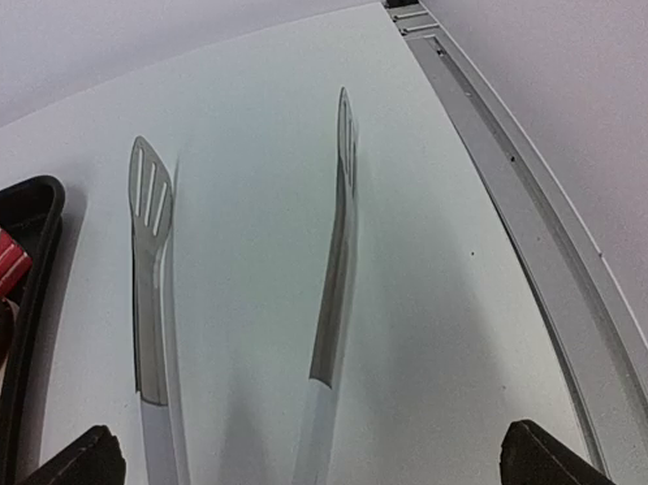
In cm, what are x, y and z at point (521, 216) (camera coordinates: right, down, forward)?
(9.5, -1.2, 20.2)

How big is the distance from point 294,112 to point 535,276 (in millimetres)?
177

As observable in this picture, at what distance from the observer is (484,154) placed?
234 millimetres

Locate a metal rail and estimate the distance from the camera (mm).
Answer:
[532,215], 203 mm

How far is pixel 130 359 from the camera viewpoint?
7.55 inches

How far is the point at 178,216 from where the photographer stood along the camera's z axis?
0.797 ft

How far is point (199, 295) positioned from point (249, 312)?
0.029 meters

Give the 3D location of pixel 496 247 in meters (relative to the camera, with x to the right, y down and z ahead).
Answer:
(0.077, 0.003, 0.189)

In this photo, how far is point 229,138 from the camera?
10.90 inches

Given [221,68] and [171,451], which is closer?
[171,451]

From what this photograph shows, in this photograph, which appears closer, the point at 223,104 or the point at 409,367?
the point at 409,367

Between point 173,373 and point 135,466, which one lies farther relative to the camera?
point 173,373

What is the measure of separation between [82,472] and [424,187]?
19.0 centimetres

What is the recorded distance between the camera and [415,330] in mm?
174

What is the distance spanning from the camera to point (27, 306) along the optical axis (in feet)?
0.635

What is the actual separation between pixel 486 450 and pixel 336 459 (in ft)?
0.176

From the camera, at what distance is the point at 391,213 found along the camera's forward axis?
0.698ft

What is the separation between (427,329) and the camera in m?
0.174
